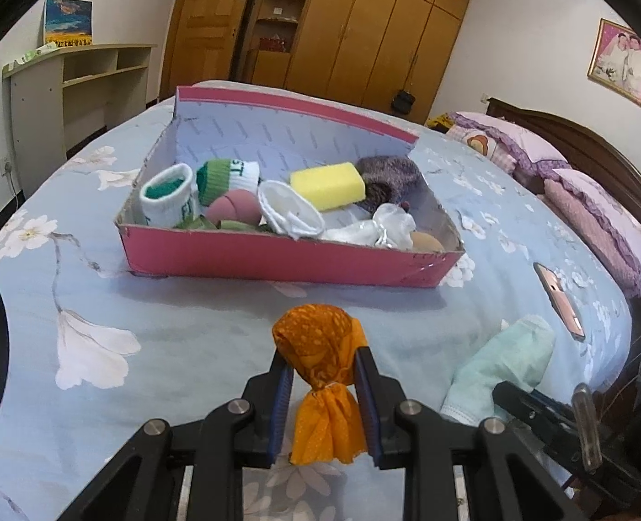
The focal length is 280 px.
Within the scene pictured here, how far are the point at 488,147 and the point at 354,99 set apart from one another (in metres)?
1.803

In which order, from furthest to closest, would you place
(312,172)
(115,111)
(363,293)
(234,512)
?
(115,111)
(312,172)
(363,293)
(234,512)

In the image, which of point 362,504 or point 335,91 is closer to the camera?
point 362,504

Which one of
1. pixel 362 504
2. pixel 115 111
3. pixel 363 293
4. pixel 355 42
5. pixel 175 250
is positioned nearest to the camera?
pixel 362 504

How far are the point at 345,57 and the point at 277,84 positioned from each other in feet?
2.421

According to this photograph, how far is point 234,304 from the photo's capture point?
182 mm

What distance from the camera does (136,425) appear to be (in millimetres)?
105

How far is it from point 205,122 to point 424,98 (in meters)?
3.147

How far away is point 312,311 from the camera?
0.347 ft

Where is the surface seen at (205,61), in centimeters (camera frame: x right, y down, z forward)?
(-122.5, -216.7, 226.6)

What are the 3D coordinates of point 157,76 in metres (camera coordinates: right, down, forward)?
(-1.815, -2.125, 2.246)

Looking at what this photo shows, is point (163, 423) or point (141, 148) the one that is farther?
point (141, 148)

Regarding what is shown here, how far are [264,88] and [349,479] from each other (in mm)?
1323

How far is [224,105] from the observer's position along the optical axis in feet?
0.793

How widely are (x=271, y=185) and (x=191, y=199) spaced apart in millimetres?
69

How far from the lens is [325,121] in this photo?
10.97 inches

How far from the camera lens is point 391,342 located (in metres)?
0.195

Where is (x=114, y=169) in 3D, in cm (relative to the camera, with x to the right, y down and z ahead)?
(-24.2, -11.3, 25.2)

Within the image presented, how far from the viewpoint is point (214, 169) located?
0.709 ft

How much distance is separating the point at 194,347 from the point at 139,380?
0.041 meters

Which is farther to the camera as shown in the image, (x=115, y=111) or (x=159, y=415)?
(x=115, y=111)

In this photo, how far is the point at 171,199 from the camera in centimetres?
16.2

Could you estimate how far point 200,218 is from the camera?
0.166 meters
